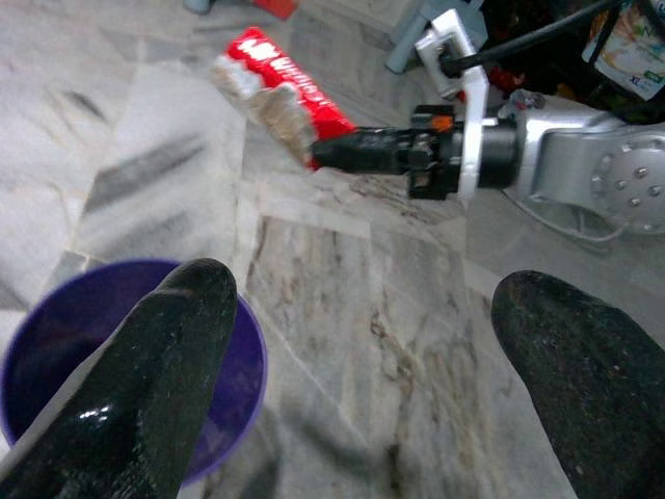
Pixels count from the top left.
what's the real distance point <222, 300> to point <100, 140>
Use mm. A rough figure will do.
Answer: 1085 mm
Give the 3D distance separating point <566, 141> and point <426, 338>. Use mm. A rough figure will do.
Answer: Estimated: 869 mm.
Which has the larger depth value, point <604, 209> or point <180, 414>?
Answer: Point <604, 209>, by depth.
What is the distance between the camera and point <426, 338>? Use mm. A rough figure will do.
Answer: Estimated at 1066 mm.
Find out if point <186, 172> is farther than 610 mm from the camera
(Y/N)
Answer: Y.
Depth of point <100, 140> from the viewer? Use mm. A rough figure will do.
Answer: About 991 mm from the camera.
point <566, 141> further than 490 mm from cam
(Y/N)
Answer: N.
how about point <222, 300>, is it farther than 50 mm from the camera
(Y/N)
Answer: Y.
